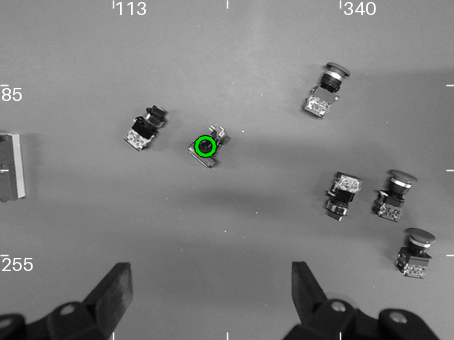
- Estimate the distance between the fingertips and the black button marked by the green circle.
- 0.303 m
